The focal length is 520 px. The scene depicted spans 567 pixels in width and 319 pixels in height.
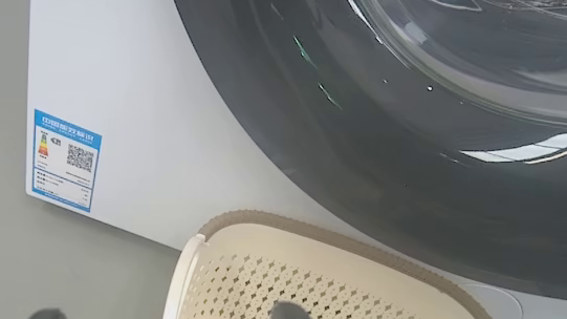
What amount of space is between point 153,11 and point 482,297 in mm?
383

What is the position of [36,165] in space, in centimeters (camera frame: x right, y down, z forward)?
(-23.1, 0.3, 45.5)

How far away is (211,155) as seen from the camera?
427mm

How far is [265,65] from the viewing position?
0.34 metres

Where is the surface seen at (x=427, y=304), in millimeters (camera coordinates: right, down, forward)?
(125, 128, 467)

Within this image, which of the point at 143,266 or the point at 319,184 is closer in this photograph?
the point at 319,184

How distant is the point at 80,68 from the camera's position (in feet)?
1.27

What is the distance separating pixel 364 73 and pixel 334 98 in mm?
23

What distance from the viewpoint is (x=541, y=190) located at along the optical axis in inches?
14.39

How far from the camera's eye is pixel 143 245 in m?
0.51

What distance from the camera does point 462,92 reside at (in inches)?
14.03

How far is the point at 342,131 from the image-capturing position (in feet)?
1.16

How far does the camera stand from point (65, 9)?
361mm

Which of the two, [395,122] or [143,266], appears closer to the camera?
[395,122]

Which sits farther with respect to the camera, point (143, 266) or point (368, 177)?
point (143, 266)

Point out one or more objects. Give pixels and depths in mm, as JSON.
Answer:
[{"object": "white washing machine", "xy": [120, 71], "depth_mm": 387}, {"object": "small blue label", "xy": [64, 158], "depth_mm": 445}, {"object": "door", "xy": [457, 178], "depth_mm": 365}]

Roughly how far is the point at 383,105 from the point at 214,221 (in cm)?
14.8

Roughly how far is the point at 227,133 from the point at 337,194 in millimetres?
107
